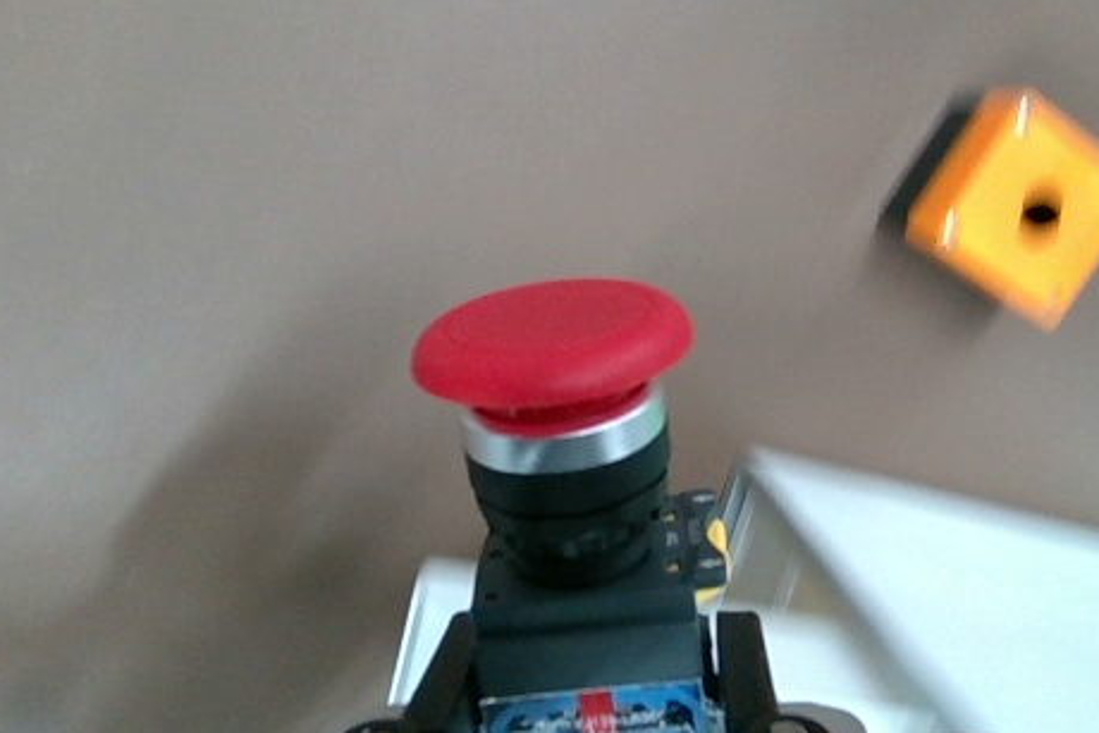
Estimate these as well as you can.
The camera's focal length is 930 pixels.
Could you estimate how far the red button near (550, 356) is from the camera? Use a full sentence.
The camera is separated from the red button near (550, 356) by 12.5 centimetres.

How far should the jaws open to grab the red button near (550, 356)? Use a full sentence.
A grasp on the red button near (550, 356) requires a jaw opening of about 3.9 centimetres.

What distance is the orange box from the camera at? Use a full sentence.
The distance from the camera to the orange box is 40.9 centimetres.

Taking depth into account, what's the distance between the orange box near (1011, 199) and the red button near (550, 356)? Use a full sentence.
A string stretched from the orange box near (1011, 199) to the red button near (550, 356) would measure 33.6 centimetres.

